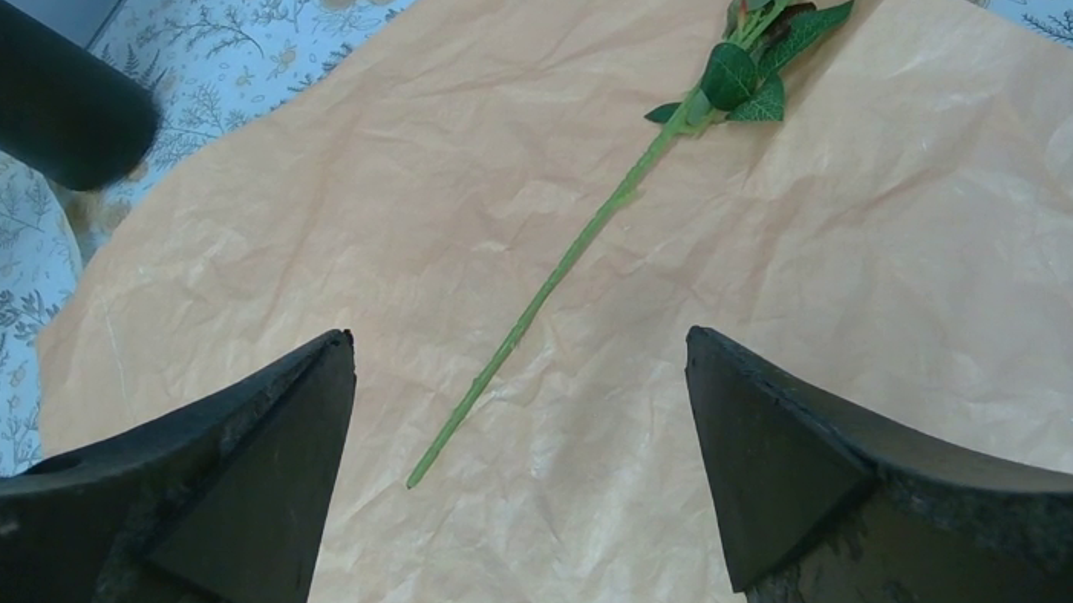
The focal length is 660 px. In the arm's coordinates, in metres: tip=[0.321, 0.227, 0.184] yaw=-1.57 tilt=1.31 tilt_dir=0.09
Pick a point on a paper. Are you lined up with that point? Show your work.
Paper: at (909, 239)
Where the gripper would land, going straight down: (653, 449)
Error right in the image ≈ 0.117 m
Error up in the image ≈ 0.074 m
Image right, in the arm's axes = (cos(yaw), sin(yaw)) = (cos(-1.57), sin(-1.57)) = (0.001, -1.000)
Image up, in the arm's axes = (-sin(yaw), cos(yaw)) = (1.000, 0.001)
Move = error right × image right + error up × image up = 0.117 × (0.001, -1.000) + 0.074 × (1.000, 0.001) = (0.074, -0.117) m
Goal = tip + move = (0.321, 0.227) + (0.074, -0.117) = (0.395, 0.110) m
Distance to move = √(0.074² + (-0.117)²) = 0.138 m
Lined up (within 0.02 m)? 0.138 ≥ 0.02, so no
